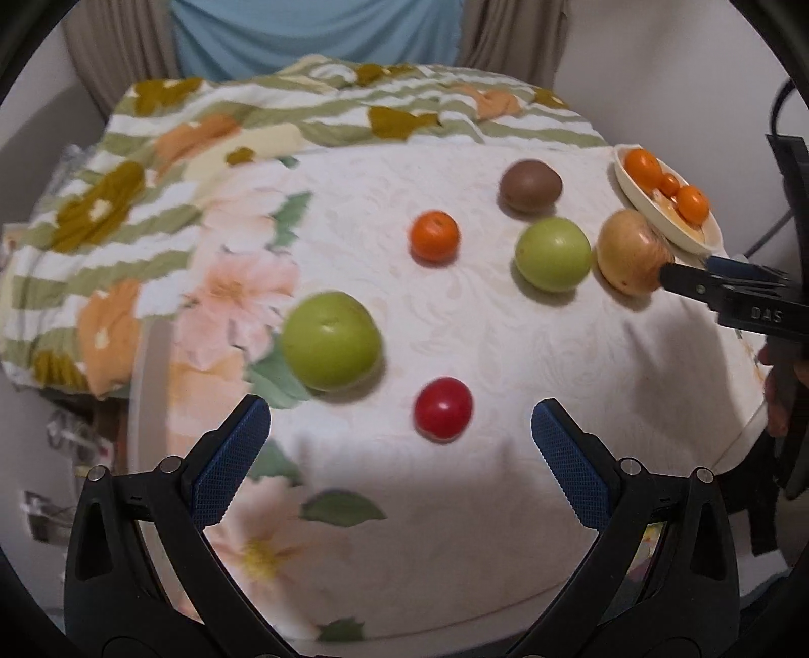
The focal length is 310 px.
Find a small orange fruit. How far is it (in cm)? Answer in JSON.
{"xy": [434, 232], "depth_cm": 20.0}
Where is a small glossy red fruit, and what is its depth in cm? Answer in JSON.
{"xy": [442, 410], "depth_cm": 14.5}
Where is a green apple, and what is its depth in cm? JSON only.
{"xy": [329, 339], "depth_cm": 13.8}
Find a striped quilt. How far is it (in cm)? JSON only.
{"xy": [181, 122], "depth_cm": 55.4}
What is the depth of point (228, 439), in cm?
7.7
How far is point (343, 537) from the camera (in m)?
0.128
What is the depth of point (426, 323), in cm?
19.5
